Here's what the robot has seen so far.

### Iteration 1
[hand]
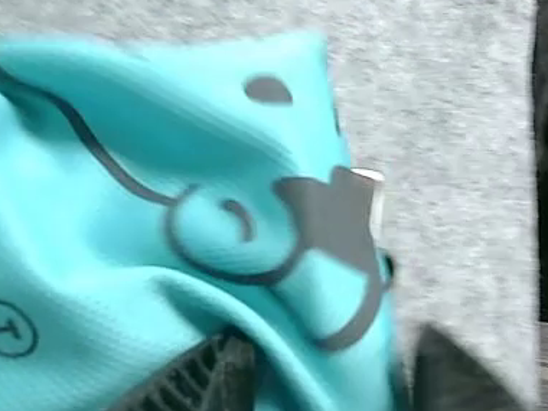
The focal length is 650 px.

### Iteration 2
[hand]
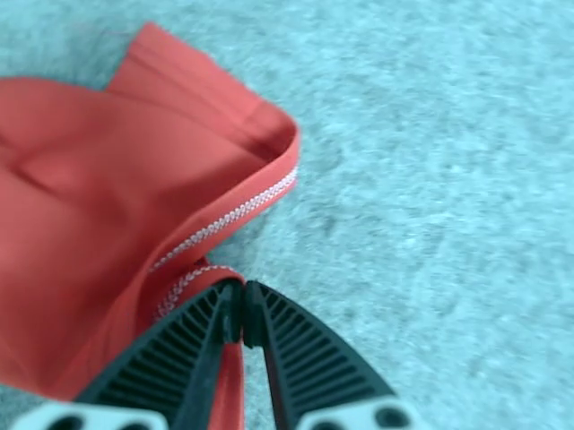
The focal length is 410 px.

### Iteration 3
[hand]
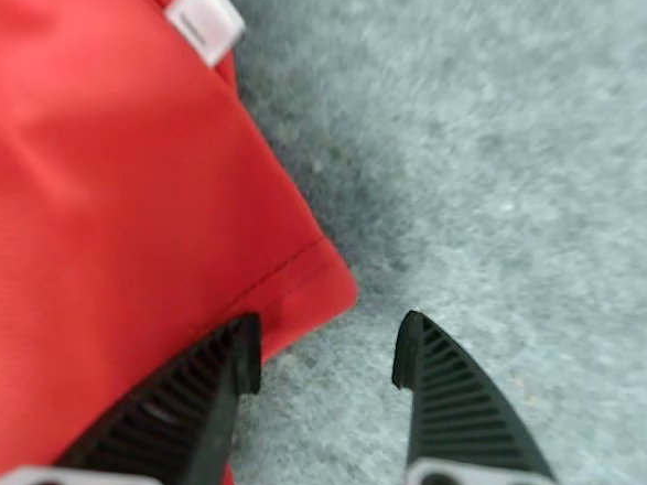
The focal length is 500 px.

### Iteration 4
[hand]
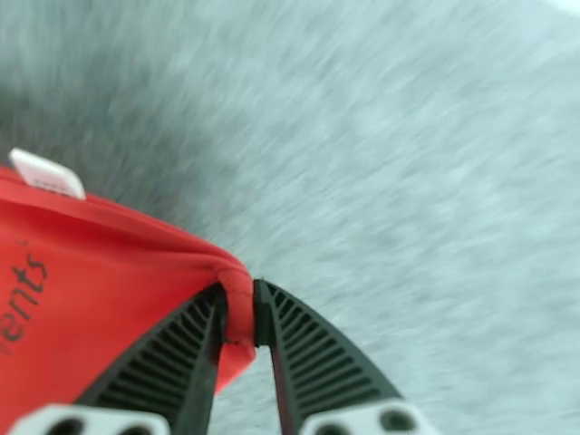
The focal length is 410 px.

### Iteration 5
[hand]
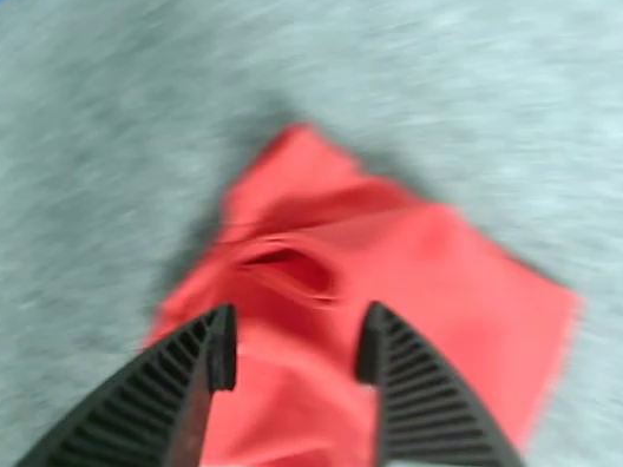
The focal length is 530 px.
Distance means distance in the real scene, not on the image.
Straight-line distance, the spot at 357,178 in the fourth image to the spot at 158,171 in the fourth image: 11 cm.
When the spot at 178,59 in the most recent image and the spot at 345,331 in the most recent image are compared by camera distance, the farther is the spot at 178,59 in the most recent image.
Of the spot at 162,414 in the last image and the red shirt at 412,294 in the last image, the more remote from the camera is the red shirt at 412,294 in the last image.
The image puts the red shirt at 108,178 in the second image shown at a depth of 15 cm.
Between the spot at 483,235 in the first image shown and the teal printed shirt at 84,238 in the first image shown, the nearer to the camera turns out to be the teal printed shirt at 84,238 in the first image shown.
